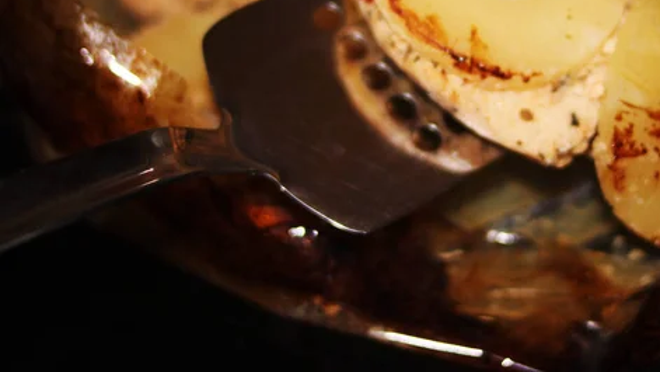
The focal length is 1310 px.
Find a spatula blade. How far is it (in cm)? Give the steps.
Pixel: (310, 110)
Opposite edges: (248, 6), (383, 225)
Span in the image = √((383 − 248)² + (225 − 6)²) = 257 px
True span ≈ 7.9 cm
Distance = focal length × true span / span in the image = 1310 × 7.9 / 257 = 40.3 cm
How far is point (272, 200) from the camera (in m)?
0.397
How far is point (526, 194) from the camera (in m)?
0.435
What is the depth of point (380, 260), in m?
0.404
